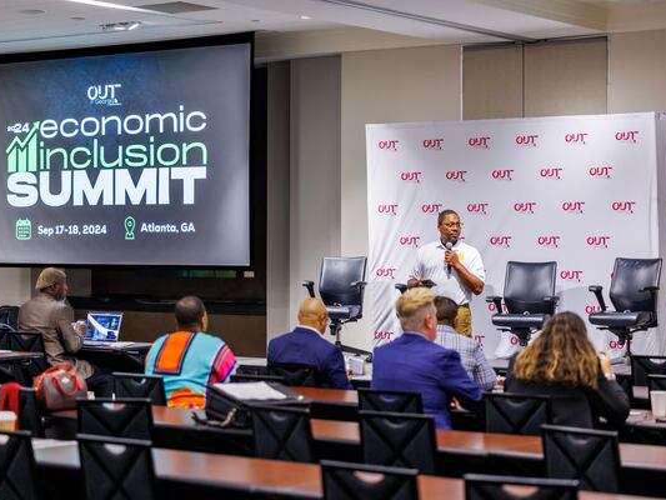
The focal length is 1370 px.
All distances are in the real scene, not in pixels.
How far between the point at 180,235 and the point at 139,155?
1.01m

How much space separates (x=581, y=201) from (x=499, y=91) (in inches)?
54.8

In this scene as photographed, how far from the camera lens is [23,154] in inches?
602

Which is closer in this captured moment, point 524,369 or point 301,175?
point 524,369

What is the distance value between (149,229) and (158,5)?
3.02 m

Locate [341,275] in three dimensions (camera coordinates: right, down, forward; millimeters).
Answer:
(82, 240, 12853)

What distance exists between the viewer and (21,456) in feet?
16.5

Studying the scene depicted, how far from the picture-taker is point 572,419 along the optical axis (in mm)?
6049

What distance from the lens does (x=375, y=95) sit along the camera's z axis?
1331 centimetres

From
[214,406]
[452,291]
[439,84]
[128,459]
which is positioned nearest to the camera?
[128,459]

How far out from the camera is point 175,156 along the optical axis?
14.2 meters

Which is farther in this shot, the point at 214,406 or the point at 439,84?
the point at 439,84

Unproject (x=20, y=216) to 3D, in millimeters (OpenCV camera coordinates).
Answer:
(-3484, -369, 15288)

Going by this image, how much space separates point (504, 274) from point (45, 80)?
5.93 meters

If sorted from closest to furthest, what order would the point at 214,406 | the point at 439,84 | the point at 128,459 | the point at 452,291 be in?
the point at 128,459 < the point at 214,406 < the point at 452,291 < the point at 439,84

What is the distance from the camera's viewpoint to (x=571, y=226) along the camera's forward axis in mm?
11856

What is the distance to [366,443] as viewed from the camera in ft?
18.2

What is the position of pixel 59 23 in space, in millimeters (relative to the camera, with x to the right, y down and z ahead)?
(-2627, -2177, 13163)

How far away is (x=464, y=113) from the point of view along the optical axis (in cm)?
1274

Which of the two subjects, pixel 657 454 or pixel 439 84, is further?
pixel 439 84

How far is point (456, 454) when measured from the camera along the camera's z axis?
537 centimetres

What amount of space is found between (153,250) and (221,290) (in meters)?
1.28

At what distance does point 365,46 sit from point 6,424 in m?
8.24
